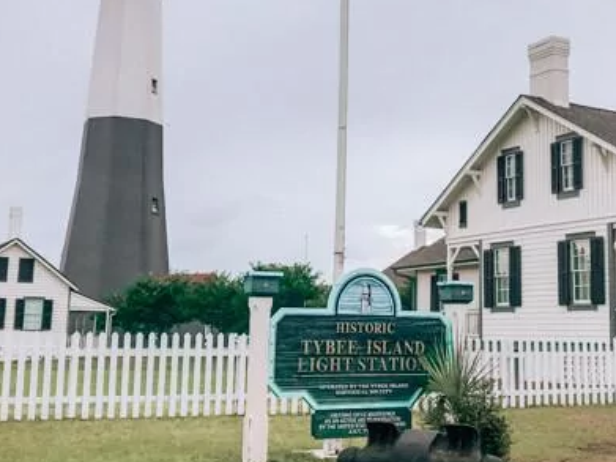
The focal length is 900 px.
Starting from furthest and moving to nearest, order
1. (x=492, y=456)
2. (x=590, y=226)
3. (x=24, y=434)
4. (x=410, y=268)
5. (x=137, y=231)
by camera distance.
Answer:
(x=137, y=231) → (x=410, y=268) → (x=590, y=226) → (x=24, y=434) → (x=492, y=456)

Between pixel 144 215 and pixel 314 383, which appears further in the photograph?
pixel 144 215

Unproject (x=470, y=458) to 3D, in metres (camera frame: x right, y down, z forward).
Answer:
(1.30, 1.82, 7.21)

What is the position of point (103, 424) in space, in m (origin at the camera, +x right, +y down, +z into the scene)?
(-2.57, 2.45, 11.96)

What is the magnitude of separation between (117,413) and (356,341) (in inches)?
201

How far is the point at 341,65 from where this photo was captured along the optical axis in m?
11.2

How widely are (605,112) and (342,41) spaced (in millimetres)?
15317

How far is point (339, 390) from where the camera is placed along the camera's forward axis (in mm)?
8785

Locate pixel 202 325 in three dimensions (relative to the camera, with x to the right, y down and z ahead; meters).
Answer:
(-4.13, 3.74, 36.86)

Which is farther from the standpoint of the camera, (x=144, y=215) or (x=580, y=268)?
(x=144, y=215)

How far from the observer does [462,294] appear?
9.86 metres

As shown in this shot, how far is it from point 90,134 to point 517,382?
1108 inches

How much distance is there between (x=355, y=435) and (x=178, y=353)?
16.1 ft

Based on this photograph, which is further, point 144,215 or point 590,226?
point 144,215

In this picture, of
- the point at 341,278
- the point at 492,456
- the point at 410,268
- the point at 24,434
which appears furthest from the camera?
the point at 410,268

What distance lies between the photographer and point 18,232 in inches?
1486

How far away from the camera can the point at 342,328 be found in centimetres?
888

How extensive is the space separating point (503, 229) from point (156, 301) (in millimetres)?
16213

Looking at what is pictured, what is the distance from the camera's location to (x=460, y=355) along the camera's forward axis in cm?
862

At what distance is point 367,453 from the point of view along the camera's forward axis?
7.61m

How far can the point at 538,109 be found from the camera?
74.6 feet

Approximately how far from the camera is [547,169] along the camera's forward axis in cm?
2295

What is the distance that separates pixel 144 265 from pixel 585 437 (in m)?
30.2
